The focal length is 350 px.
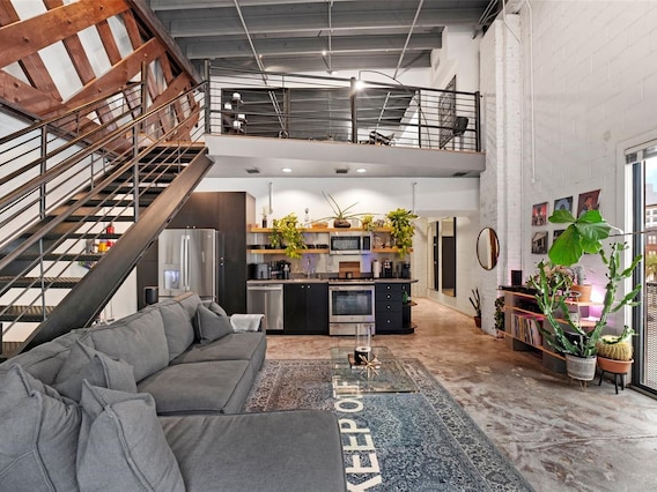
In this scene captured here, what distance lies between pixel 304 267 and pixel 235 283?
4.22ft

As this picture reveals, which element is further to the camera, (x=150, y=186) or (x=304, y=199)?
(x=304, y=199)

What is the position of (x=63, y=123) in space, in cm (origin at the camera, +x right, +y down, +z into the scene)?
(-308, -143, 412)

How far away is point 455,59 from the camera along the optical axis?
650 cm

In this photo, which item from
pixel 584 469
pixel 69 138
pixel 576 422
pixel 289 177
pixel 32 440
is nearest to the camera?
pixel 32 440

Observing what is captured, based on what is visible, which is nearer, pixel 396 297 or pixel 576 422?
pixel 576 422

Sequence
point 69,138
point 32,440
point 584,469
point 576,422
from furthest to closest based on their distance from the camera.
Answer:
point 69,138
point 576,422
point 584,469
point 32,440

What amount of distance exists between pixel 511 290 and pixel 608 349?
149 centimetres

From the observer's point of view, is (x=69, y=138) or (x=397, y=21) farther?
(x=397, y=21)

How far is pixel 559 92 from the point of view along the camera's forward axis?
4.48 meters

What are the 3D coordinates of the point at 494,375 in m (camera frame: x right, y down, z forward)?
(1.78, 1.40, 3.81)

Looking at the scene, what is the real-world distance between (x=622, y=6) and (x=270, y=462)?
196 inches

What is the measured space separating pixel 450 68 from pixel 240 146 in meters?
4.45

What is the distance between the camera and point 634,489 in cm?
201

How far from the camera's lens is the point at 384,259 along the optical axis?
653cm

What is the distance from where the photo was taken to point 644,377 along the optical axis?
343 cm

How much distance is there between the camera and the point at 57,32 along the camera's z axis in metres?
4.11

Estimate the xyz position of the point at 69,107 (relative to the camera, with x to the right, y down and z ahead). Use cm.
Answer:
(-318, -170, 436)

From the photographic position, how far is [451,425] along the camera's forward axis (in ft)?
8.85

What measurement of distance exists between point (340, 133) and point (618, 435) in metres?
8.82

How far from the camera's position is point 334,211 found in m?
6.55

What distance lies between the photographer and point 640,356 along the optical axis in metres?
3.46

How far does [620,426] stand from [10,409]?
3.73 metres
